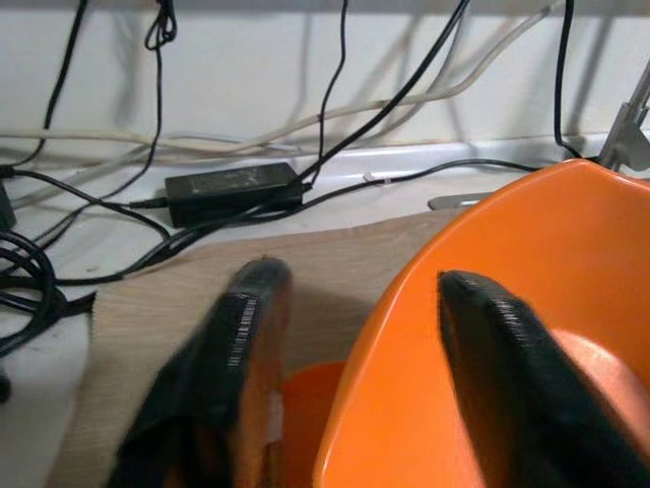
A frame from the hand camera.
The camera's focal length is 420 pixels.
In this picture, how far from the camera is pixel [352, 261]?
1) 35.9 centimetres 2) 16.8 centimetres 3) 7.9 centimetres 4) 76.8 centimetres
1
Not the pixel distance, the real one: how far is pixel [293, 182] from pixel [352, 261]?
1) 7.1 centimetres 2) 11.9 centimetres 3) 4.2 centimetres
2
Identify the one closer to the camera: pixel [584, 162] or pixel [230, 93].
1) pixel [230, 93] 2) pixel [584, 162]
2
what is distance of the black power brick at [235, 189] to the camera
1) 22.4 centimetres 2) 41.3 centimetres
2
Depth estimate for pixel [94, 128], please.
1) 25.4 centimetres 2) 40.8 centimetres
2
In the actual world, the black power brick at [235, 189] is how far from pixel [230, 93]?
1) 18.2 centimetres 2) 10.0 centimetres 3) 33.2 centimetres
2
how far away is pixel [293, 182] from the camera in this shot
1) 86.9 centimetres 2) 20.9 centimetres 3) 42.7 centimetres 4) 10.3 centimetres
3
